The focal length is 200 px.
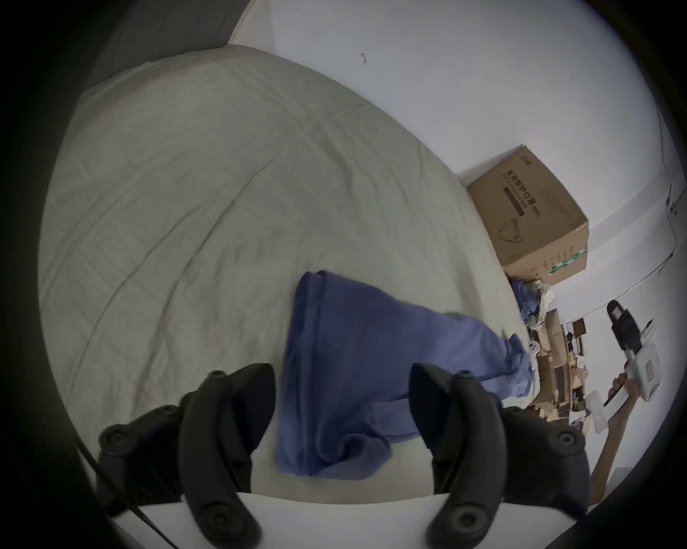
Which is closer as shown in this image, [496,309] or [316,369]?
[316,369]

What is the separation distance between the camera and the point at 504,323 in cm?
47.0

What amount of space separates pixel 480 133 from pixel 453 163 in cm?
24.9

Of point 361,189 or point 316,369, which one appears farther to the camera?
point 361,189

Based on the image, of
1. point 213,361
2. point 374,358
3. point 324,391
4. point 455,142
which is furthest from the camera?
point 455,142

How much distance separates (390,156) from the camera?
0.428m

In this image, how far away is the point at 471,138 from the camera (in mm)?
791

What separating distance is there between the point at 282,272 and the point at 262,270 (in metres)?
0.017

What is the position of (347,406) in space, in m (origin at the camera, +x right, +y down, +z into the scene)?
(0.003, 0.102, 0.137)

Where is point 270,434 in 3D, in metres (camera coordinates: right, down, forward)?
(-0.048, 0.105, 0.102)

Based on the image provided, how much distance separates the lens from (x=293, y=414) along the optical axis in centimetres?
11.6

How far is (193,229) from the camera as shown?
0.130 meters

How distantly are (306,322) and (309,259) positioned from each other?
60mm

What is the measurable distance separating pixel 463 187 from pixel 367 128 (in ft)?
2.845

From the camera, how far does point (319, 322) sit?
0.152 metres

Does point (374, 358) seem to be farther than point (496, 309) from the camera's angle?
No

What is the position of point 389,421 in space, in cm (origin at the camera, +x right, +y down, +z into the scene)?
(4.3, 14.0, 15.7)

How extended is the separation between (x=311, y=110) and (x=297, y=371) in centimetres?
45.1

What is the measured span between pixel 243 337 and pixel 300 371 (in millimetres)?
46

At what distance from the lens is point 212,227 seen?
0.141 m

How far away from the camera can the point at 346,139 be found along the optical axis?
34.1cm

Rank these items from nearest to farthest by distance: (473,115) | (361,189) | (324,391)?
(324,391)
(361,189)
(473,115)

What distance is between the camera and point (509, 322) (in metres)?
0.512
